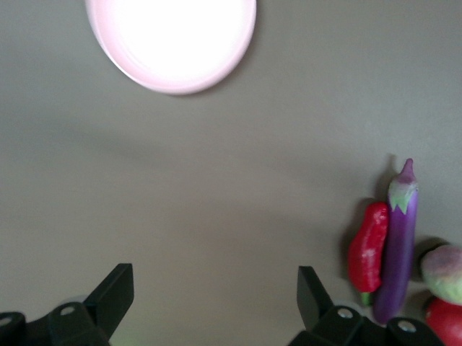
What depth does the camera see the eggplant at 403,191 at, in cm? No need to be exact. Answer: I'd estimate 36 centimetres.
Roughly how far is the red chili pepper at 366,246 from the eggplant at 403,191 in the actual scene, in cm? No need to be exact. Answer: Roughly 9 centimetres.
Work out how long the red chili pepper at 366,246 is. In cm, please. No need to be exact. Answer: Around 13 centimetres, longest side.
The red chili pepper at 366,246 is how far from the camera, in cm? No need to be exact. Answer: Roughly 39 centimetres from the viewpoint.
